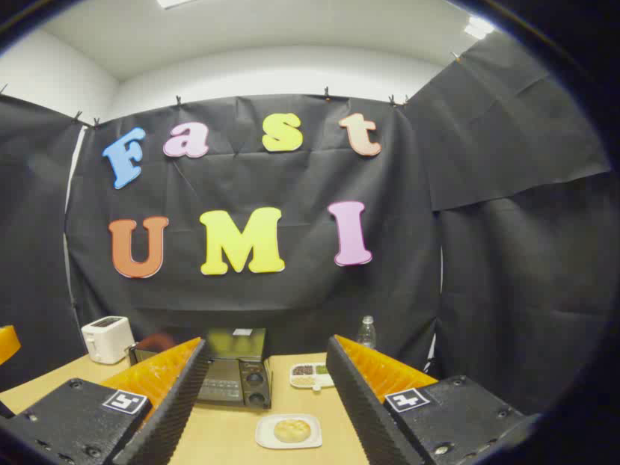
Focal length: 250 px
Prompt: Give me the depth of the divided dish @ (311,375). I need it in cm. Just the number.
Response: 62.3

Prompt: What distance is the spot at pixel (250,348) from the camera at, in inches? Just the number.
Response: 19.5

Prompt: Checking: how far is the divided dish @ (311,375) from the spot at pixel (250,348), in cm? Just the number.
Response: 27.7

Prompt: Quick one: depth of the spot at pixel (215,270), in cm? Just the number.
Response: 91.3

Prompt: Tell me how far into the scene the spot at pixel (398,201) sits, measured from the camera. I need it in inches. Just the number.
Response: 42.7

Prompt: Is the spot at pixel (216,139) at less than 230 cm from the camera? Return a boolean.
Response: true

